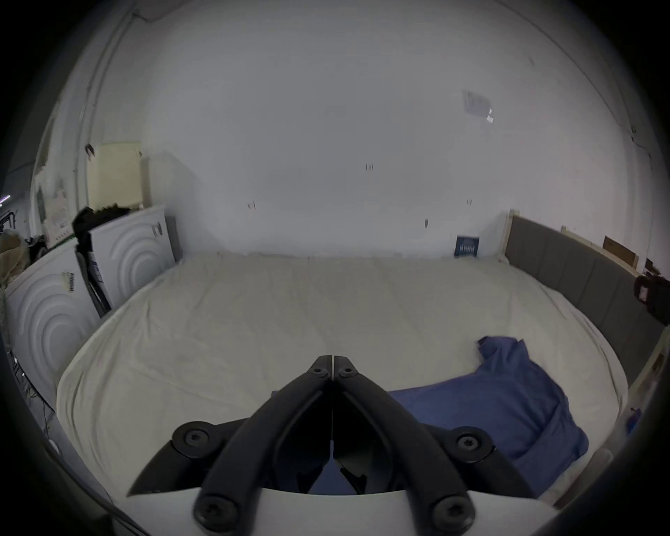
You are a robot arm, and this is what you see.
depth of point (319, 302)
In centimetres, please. Looks like 61.4cm.
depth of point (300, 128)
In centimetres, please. Looks like 85.0cm.
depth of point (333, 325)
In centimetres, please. Looks like 51.4cm.
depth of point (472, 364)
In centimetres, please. Looks like 36.2cm.
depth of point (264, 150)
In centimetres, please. Looks like 90.0cm.
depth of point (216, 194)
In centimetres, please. Looks like 99.8cm.
